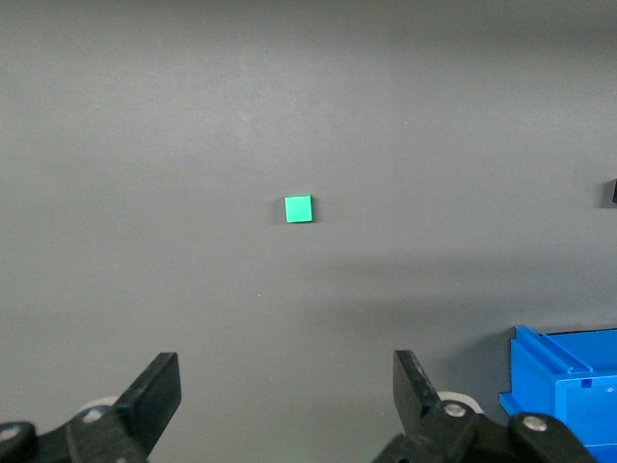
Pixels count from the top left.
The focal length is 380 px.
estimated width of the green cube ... 1.5 inches.
